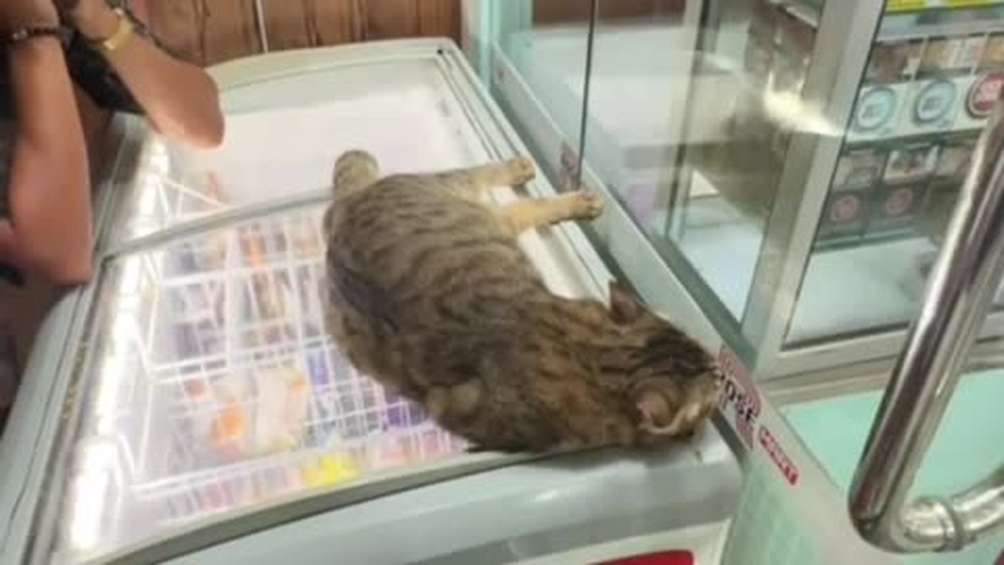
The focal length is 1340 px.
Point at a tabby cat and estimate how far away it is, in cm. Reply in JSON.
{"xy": [496, 319], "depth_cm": 150.4}
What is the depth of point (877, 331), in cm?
152.8
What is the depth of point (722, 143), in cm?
183.3
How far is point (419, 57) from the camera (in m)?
2.227
